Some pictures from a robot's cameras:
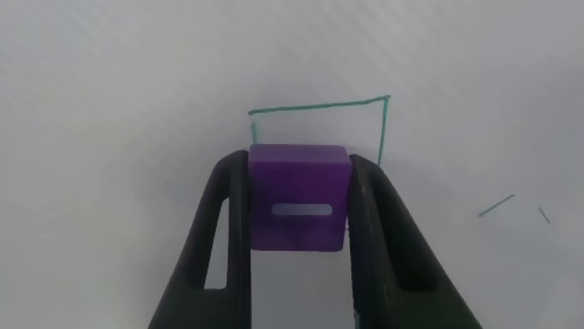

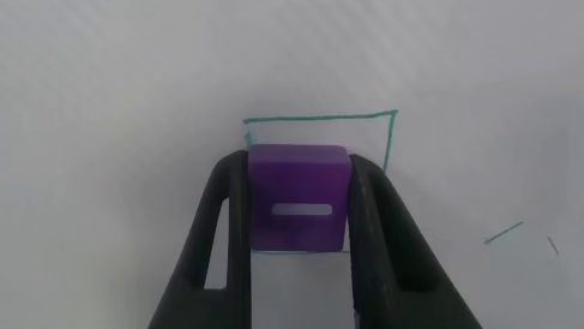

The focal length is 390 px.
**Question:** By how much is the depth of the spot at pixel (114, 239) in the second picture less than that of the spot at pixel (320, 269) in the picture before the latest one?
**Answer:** 2.4 centimetres

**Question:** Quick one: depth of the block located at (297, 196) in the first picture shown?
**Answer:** Approx. 11.7 centimetres

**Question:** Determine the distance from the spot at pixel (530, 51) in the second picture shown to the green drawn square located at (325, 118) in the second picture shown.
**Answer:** Approx. 6.1 centimetres

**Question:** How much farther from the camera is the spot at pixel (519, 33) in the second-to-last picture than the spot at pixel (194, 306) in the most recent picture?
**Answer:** 5.0 centimetres

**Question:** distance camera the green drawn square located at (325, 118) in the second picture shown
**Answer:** Approx. 12.2 centimetres

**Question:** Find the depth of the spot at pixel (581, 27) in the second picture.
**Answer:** Approx. 11.6 centimetres

